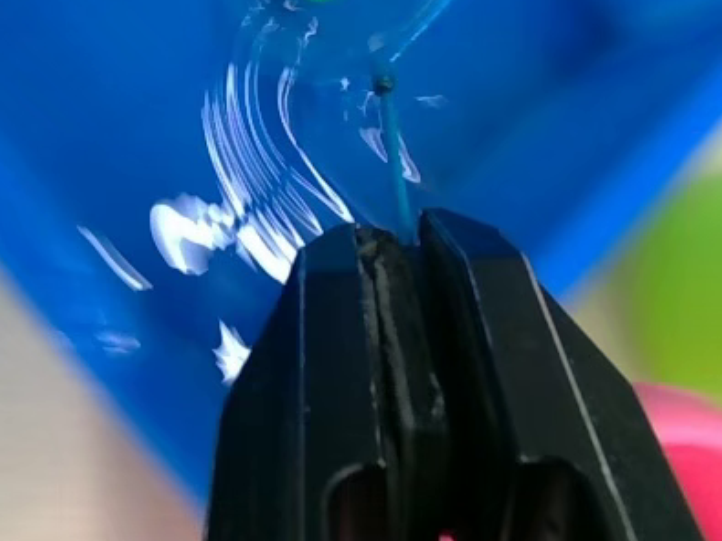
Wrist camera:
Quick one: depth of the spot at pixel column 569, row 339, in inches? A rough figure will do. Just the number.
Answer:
3
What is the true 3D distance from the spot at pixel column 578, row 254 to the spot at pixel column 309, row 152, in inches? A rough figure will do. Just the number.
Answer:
3
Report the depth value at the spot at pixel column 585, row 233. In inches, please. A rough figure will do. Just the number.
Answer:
6
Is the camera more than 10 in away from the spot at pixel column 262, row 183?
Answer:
no
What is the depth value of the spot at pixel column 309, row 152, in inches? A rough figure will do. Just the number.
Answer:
7
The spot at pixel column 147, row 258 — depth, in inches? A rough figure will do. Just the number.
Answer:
6
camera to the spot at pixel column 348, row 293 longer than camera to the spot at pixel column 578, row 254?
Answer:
no
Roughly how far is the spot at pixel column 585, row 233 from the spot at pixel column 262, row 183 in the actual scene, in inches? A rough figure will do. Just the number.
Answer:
3
